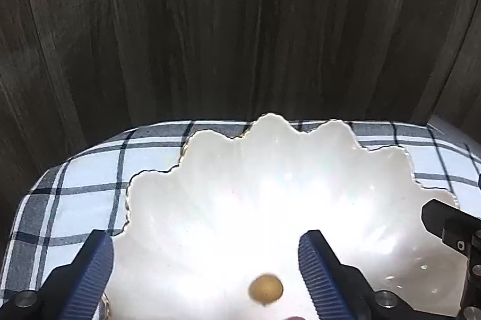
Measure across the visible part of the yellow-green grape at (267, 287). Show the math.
Physical span ≈ 2.5 cm
Edges: (254, 301), (278, 277)
Apparent span = √((278 − 254)² + (301 − 277)²) = 34 px
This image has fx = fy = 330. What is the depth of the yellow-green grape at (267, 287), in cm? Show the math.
Distance = focal length × physical span / apparent span = 330 × 2.5 / 34 = 24.3 cm
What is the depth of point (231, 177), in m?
0.265
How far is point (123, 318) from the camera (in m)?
0.175
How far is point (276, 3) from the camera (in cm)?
58.1
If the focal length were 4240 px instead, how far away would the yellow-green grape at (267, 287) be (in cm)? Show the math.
Distance = focal length × physical span / apparent span = 4240 × 2.5 / 34 = 311.8 cm
